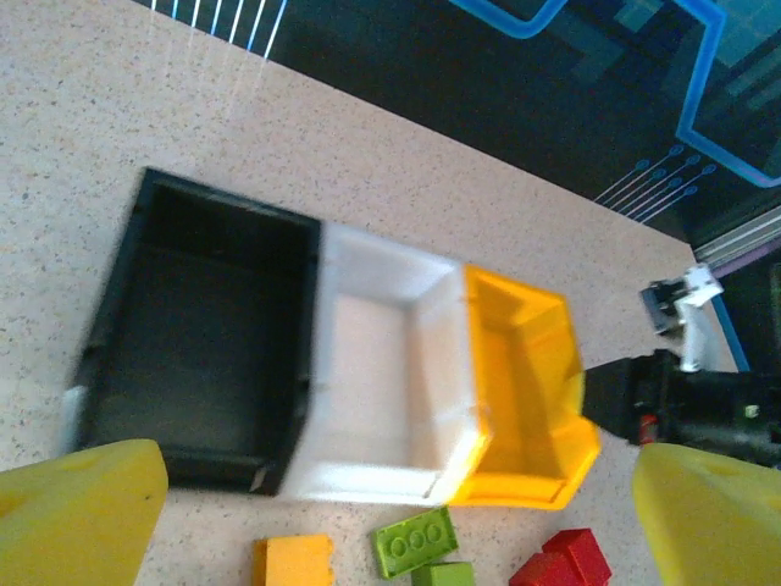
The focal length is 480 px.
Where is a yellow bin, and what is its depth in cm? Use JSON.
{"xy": [519, 391], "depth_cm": 44.8}
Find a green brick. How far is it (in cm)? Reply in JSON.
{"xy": [415, 540], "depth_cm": 34.1}
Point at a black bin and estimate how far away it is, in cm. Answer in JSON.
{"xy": [197, 343], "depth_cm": 33.3}
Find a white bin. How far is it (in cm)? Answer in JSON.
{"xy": [380, 391], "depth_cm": 38.9}
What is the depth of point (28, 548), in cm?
6.1
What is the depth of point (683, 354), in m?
0.332
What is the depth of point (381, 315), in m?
0.423
